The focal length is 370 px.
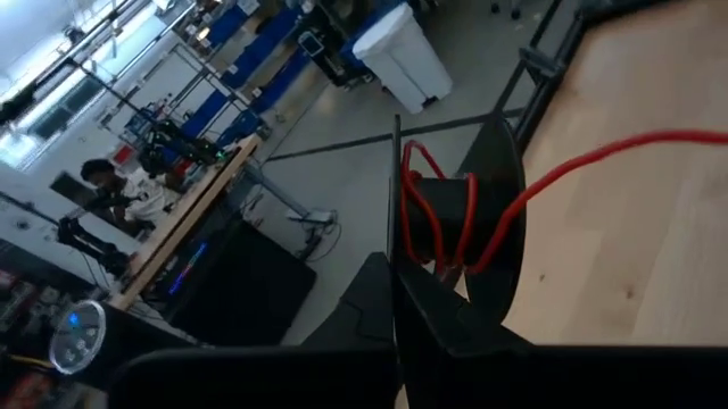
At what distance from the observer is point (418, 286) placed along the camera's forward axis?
0.268 feet

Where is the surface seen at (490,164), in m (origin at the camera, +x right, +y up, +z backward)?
(0.046, 0.016, -0.136)

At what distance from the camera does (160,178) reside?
109.70 inches

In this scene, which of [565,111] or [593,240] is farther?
[565,111]

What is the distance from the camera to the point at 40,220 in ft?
12.07

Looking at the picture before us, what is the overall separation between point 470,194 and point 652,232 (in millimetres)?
263

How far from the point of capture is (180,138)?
96.03 inches

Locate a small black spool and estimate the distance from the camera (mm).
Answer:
(494, 222), 130 mm

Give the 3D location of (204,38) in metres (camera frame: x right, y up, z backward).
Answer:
(-2.017, 2.113, -4.542)

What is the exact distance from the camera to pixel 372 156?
2.70 metres

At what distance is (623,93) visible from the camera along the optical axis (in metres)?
0.42

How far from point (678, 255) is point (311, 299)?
76.77 inches

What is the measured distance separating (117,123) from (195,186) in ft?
8.32

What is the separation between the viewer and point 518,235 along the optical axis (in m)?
0.12

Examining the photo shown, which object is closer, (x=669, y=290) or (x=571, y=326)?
(x=669, y=290)

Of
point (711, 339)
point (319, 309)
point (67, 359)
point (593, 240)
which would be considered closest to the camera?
point (711, 339)

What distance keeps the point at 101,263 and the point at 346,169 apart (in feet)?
5.71

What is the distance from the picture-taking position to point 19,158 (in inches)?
146.77
